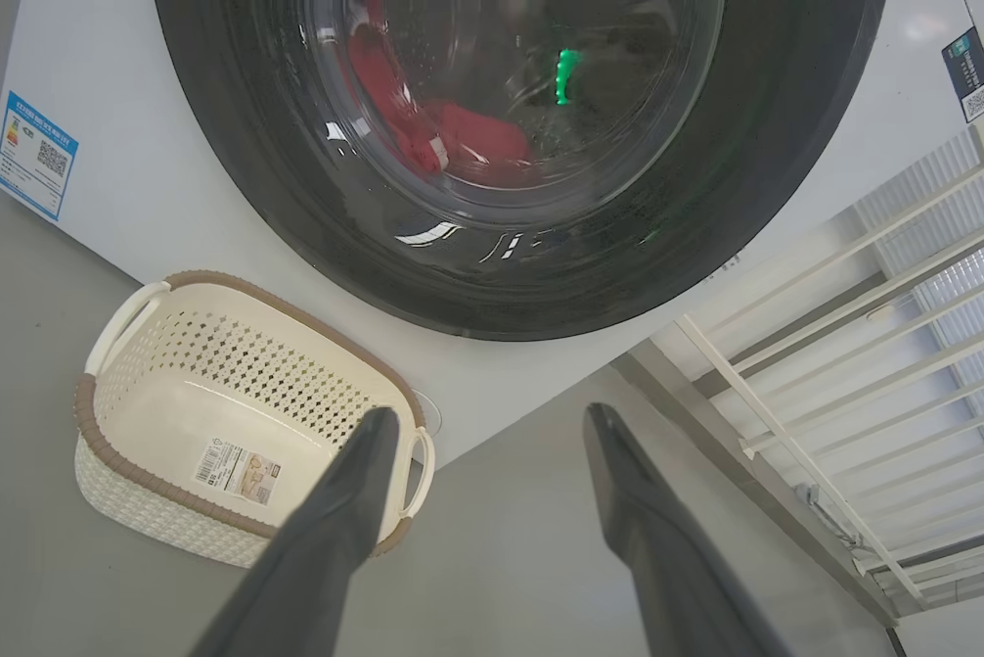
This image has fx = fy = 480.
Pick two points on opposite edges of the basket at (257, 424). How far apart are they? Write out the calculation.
Real size: about 23.9 cm
Edge pixels: (198, 554), (308, 315)
Size in the image = sqrt((308 - 198)^2 + (554 - 315)^2) = 263 px
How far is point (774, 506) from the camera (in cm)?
156.0
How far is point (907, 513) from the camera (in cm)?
172.3
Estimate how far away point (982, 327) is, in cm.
125.6
